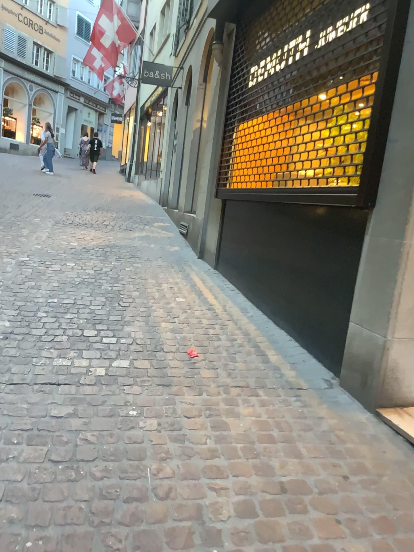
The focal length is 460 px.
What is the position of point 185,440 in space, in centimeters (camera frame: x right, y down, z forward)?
(-9, 74, 199)

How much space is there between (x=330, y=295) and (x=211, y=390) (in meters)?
1.00

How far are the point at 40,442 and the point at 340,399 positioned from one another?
1.57 metres

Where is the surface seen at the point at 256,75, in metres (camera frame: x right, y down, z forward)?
(0.47, -1.81, 4.28)

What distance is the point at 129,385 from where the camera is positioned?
7.88ft

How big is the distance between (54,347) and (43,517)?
1.37m

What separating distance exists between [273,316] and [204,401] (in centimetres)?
144

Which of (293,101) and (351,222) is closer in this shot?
(351,222)

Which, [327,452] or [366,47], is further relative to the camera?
[366,47]

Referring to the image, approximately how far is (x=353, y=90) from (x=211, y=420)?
2.03m

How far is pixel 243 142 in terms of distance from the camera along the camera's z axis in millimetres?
4324

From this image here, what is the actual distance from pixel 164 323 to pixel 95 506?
6.08ft

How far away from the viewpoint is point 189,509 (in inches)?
63.0

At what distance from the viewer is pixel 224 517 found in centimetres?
158

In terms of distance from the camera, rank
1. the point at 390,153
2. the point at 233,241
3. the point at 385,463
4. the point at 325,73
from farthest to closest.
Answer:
the point at 233,241, the point at 325,73, the point at 390,153, the point at 385,463

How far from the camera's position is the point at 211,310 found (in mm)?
3811

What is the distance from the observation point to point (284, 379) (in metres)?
2.71

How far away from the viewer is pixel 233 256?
4727 mm

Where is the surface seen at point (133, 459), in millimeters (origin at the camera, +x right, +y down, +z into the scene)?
(-287, 749, 1817)

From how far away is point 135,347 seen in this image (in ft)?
9.48

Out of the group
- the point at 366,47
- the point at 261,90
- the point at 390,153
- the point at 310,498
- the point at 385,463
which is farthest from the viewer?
the point at 261,90

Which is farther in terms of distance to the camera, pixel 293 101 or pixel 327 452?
pixel 293 101

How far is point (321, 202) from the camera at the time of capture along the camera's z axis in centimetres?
303
